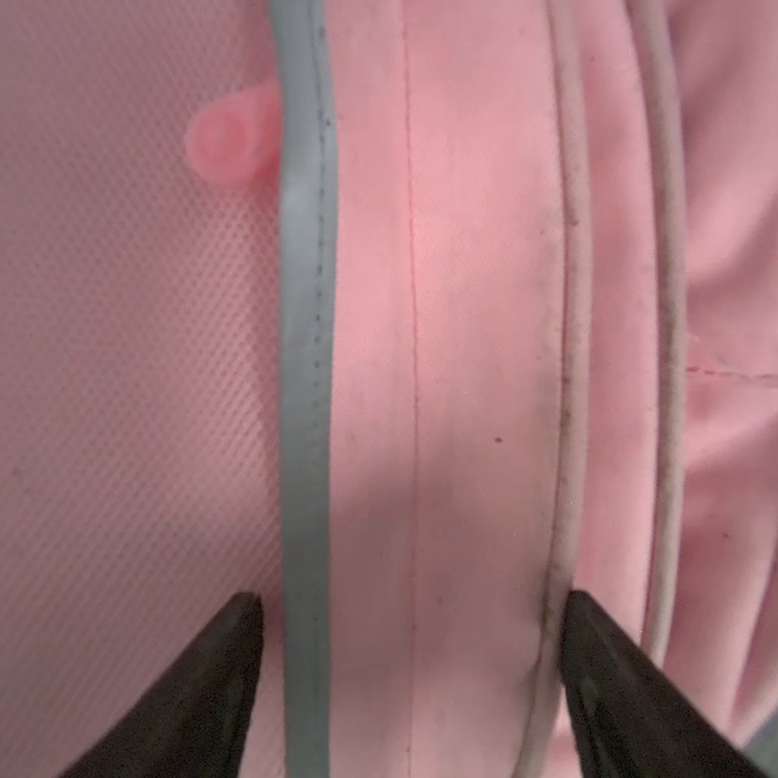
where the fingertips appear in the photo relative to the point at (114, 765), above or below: Above.
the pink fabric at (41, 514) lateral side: Left.
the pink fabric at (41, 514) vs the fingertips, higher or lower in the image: Higher.
